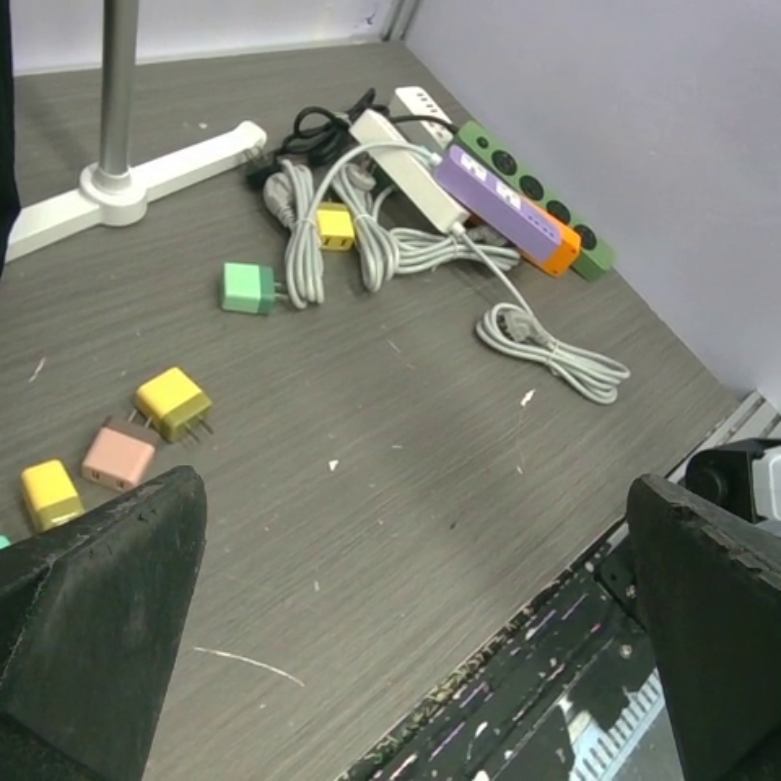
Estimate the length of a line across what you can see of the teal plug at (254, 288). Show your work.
True size: about 4.7 cm
Edges: (223, 286), (277, 291)
Size in pixels = sqrt((277 - 223)^2 + (291 - 286)^2) = 54 px
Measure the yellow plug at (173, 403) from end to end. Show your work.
True size: about 4.6 cm
Edges: (153, 379), (191, 424)
Size in pixels = sqrt((191 - 153)^2 + (424 - 379)^2) = 59 px
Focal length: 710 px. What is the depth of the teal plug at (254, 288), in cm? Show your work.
Distance from the camera = focal length * true size / size in pixels = 710 * 4.7 / 54 = 61.8 cm
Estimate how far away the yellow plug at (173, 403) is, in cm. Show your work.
Distance from the camera = focal length * true size / size in pixels = 710 * 4.6 / 59 = 55.4 cm
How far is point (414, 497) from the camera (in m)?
0.61
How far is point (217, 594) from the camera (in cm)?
50.1
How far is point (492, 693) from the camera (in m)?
0.54
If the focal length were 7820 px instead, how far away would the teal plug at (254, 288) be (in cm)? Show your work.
Distance from the camera = focal length * true size / size in pixels = 7820 * 4.7 / 54 = 680.6 cm
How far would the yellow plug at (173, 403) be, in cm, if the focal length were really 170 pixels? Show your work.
Distance from the camera = focal length * true size / size in pixels = 170 * 4.6 / 59 = 13.3 cm
